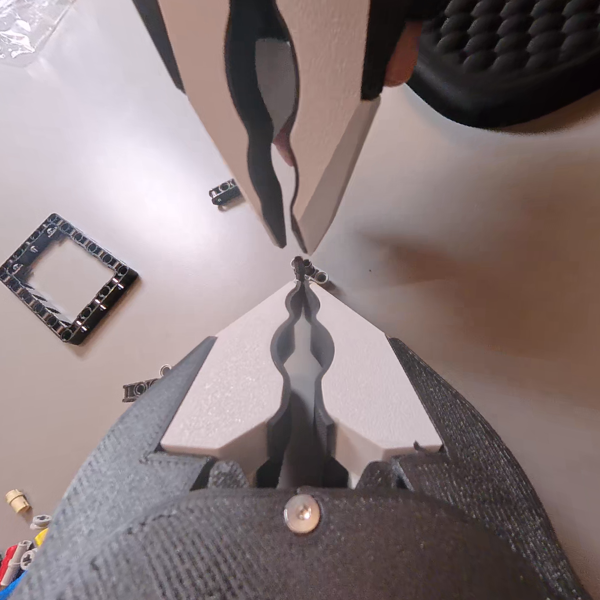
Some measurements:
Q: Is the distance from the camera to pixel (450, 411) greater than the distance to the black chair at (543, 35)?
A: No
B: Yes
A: A
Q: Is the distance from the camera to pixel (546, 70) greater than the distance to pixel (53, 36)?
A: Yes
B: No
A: B
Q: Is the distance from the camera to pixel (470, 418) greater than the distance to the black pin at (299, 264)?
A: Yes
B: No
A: B
